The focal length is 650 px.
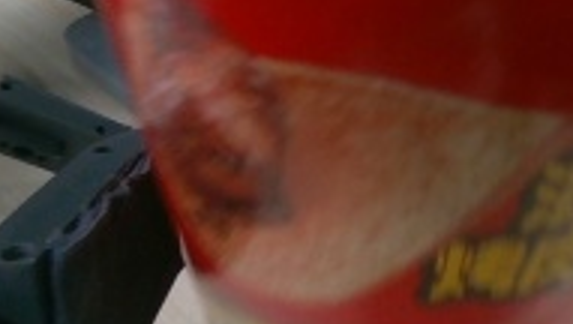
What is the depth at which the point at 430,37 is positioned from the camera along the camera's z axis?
0.055 meters

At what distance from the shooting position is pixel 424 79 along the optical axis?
0.058m

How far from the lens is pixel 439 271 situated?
0.215 feet

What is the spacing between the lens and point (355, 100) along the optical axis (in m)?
0.060

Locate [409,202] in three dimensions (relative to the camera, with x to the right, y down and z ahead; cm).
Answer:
(1.1, 0.4, 5.8)

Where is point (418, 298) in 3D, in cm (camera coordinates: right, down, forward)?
(1.3, 1.3, 6.4)

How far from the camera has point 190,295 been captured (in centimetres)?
18.1

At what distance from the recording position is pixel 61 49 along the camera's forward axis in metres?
0.266

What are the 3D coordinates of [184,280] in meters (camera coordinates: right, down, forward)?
(-0.027, 0.032, 0.184)

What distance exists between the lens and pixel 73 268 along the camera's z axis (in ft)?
0.229

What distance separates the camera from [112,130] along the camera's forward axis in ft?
0.657

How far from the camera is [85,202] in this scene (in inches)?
2.97

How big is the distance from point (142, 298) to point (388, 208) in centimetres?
4.2
